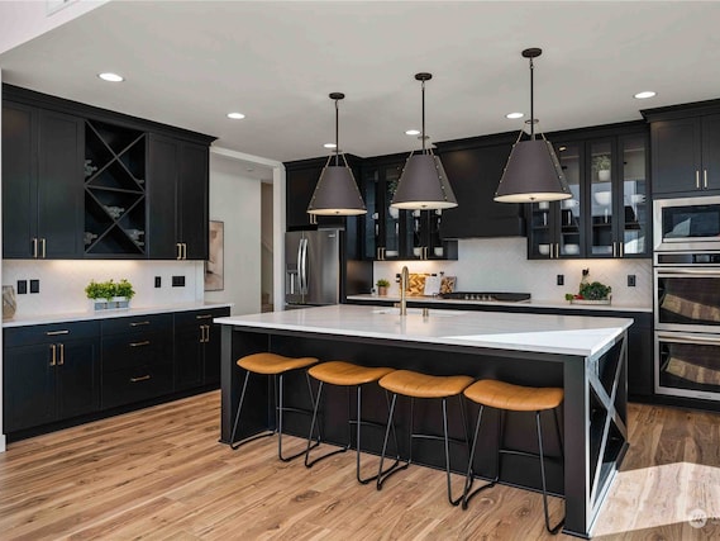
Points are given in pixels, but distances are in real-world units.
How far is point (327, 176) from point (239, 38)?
1106mm

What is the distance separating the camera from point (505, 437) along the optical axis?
305 centimetres

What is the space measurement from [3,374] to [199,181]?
8.25ft

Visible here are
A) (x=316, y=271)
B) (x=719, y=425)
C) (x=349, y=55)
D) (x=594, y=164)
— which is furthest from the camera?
(x=316, y=271)

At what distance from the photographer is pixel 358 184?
21.9 ft

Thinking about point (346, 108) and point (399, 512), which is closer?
point (399, 512)

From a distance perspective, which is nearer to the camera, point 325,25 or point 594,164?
point 325,25

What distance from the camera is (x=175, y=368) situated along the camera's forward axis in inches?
198

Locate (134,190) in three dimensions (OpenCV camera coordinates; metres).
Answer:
(-2.11, -0.75, 5.04)

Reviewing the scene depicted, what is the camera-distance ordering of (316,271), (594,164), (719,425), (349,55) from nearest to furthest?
(349,55)
(719,425)
(594,164)
(316,271)

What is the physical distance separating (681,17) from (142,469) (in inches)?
162

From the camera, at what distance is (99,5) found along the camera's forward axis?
281cm

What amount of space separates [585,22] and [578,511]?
2.54 meters

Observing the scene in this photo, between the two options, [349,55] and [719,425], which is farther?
[719,425]

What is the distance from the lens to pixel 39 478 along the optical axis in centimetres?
327

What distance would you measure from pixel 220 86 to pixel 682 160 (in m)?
3.84

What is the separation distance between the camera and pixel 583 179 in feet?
16.8

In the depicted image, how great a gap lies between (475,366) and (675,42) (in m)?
2.30

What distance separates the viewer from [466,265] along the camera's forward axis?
6.20m

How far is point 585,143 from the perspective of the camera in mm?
5107

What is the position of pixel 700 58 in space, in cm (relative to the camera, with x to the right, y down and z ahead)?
(222, -138, 339)

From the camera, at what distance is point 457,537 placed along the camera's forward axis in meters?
2.47

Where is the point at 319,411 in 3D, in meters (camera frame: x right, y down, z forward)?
(-0.29, 1.01, 3.83)
